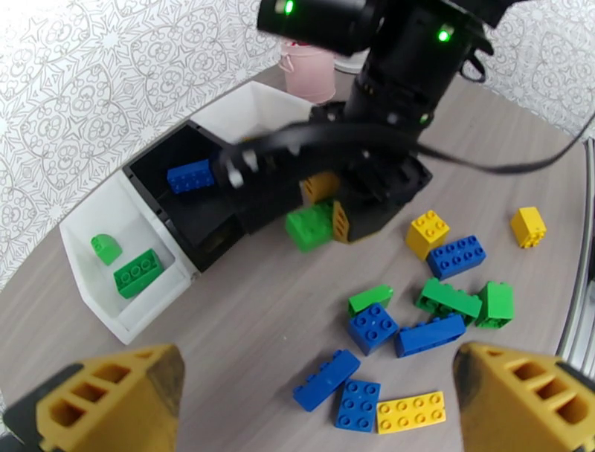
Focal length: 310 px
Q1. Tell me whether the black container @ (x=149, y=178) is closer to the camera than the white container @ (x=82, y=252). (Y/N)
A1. N

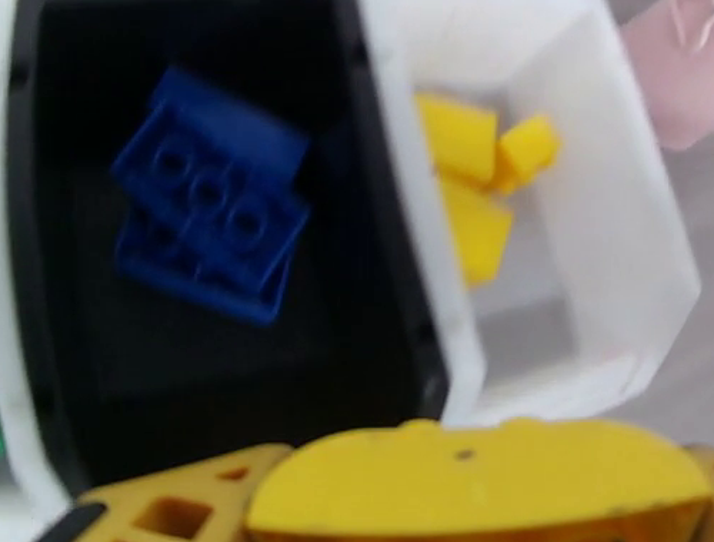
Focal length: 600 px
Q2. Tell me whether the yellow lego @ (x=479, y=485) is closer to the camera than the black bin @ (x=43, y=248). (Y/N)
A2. Y

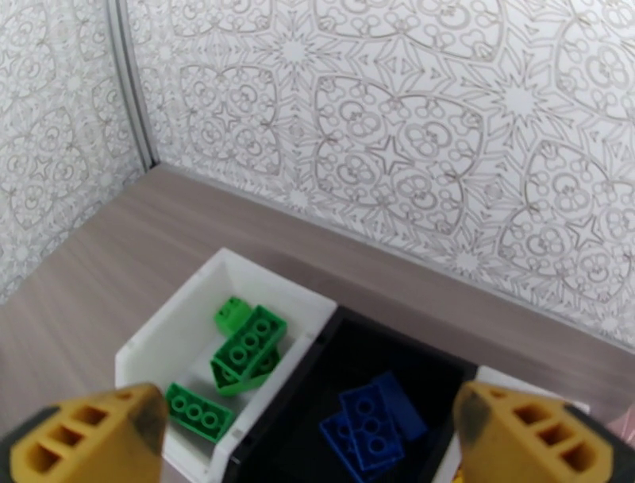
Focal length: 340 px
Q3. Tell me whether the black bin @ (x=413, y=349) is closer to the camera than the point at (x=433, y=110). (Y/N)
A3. Y

